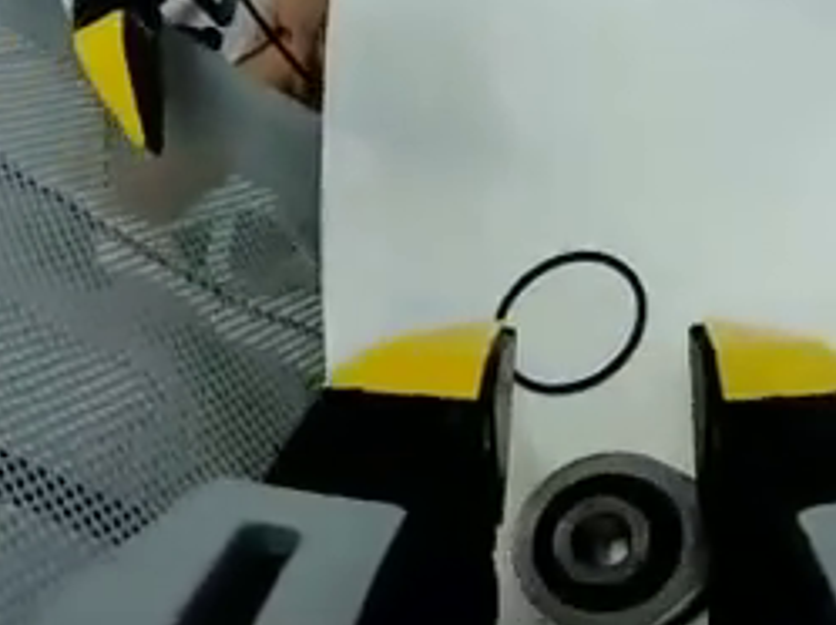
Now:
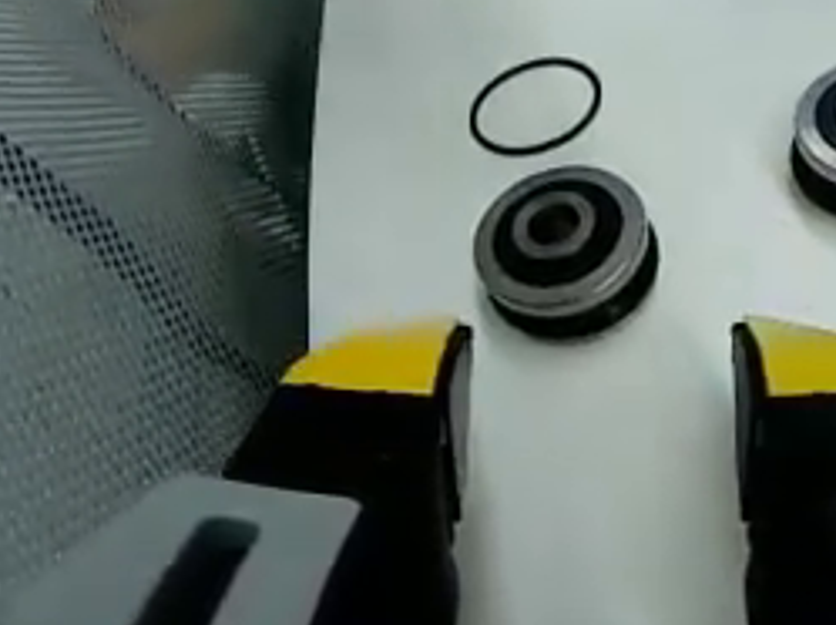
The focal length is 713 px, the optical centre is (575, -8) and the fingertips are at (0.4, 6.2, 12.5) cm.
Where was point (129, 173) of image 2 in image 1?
[127, 440]
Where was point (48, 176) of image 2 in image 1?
[41, 473]
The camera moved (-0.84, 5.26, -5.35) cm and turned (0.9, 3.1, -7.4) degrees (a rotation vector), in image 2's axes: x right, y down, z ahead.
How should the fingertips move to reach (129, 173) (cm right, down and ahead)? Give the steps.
Same point in image 1: (127, 440)
Lens distortion: too large to triangulate
Estimated depth: about 18.4 cm
Right of the camera: about -13.8 cm
Down from the camera: about 5.6 cm
Offset = (right, down, depth) - fingertips = (-13.8, 5.6, 18.4) - (0.4, 6.2, 12.5) = (-14.2, -0.6, 5.9) cm
Between the fingers? no
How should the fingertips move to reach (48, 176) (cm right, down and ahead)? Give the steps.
Same point in image 1: (41, 473)
Lens distortion: too large to triangulate
Estimated depth: about 15.3 cm
Right of the camera: about -14.6 cm
Down from the camera: about 5.1 cm
Offset = (right, down, depth) - fingertips = (-14.6, 5.1, 15.3) - (0.4, 6.2, 12.5) = (-15.0, -1.1, 2.8) cm
Between the fingers? no
